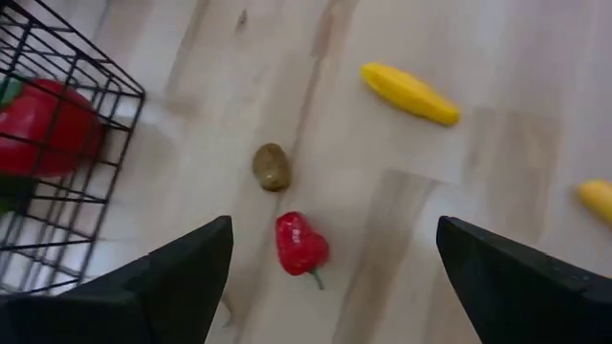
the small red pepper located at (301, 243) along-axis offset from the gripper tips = 2 inches.
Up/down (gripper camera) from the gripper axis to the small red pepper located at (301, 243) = Down.
